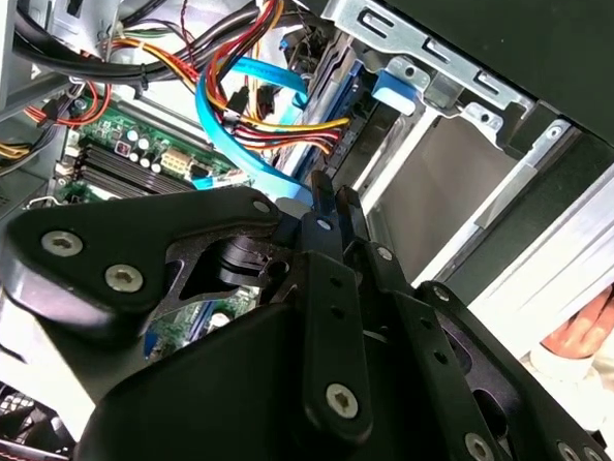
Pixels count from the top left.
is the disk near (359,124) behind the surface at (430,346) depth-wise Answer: Yep
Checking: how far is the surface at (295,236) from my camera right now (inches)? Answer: 4.6 inches
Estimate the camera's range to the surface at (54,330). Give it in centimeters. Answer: 6.7 centimeters
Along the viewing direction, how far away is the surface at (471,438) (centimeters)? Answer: 6.7 centimeters
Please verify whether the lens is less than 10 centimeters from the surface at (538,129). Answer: Nope
